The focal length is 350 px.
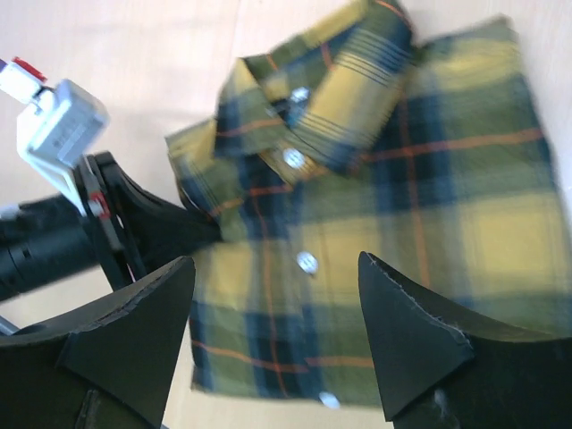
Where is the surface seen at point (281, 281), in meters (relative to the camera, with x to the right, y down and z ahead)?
(-0.002, 0.057, 0.298)

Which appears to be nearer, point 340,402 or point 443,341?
point 443,341

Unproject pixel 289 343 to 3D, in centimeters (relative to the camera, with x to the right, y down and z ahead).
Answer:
(0.4, 10.5, 28.8)

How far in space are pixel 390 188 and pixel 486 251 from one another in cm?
7.8

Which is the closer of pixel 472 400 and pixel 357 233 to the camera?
pixel 472 400

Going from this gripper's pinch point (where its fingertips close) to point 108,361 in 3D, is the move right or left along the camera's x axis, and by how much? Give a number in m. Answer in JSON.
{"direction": "left", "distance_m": 0.034}

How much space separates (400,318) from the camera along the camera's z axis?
9.4 cm

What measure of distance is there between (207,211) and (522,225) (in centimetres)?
24.0

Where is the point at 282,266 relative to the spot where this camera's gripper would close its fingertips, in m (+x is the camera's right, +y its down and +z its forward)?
(0.004, 0.025, 0.150)

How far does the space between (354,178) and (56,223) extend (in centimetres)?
21.2

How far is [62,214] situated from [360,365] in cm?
23.4

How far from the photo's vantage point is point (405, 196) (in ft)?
0.859

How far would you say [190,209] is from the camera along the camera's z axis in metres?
0.312

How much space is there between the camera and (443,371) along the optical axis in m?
0.068

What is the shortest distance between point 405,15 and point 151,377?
0.269m

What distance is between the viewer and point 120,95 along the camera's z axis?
1.362 ft

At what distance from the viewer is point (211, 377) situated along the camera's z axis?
32.0 cm

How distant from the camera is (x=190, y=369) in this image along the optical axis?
1.205ft

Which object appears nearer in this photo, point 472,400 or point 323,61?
point 472,400

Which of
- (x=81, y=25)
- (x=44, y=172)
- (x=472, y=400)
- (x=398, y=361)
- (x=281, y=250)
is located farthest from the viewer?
(x=81, y=25)

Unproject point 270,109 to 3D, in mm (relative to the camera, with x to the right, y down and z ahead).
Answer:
(-11, -85, 291)

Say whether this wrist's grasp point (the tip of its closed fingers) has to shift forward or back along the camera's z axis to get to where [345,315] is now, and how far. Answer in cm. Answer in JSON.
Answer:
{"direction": "forward", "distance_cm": 11.5}

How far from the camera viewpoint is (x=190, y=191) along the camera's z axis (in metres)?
0.320

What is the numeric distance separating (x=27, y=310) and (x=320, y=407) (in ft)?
1.440

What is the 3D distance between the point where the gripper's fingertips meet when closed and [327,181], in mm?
144

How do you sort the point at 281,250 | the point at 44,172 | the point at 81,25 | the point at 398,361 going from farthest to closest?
the point at 81,25 > the point at 281,250 > the point at 44,172 > the point at 398,361

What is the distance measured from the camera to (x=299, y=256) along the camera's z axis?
28.6 centimetres
